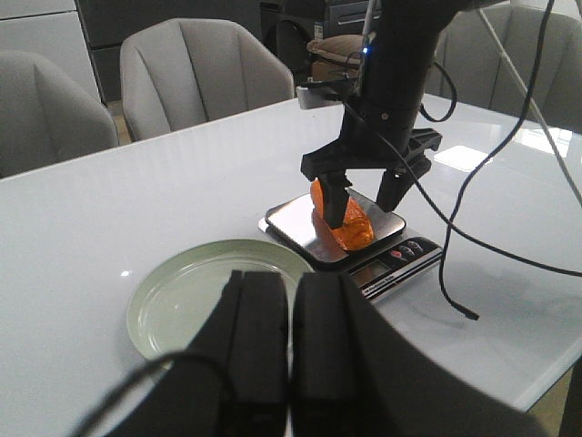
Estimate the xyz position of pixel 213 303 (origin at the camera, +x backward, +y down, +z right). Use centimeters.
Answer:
(-48.0, 11.3, -8.4)

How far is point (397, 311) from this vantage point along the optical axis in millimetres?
472

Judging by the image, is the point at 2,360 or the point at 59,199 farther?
the point at 59,199

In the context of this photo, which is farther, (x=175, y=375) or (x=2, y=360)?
(x=2, y=360)

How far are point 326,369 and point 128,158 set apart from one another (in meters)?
0.824

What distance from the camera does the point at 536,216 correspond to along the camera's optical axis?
0.612 m

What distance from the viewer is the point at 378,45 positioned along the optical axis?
369 mm

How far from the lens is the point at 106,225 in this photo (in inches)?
25.38

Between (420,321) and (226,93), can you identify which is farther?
(226,93)

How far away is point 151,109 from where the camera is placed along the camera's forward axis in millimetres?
1146

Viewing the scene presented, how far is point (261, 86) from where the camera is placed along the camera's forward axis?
4.181 feet

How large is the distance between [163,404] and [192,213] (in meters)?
0.611

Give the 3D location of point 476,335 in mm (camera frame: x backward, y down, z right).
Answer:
(-441, 135, 182)

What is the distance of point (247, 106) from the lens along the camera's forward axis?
1.304m

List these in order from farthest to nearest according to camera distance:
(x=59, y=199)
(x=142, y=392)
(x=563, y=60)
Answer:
1. (x=563, y=60)
2. (x=59, y=199)
3. (x=142, y=392)

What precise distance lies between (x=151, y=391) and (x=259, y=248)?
47.2cm

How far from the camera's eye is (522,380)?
396 millimetres

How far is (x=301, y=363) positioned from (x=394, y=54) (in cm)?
32.5

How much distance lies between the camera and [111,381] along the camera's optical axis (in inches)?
16.26

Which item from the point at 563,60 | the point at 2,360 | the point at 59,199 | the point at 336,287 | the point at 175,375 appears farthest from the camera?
the point at 563,60

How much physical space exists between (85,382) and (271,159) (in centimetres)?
48.6

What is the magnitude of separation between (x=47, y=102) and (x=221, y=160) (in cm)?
49.7

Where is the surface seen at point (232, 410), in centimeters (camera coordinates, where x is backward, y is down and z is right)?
(-7.1, 3.4, -0.9)
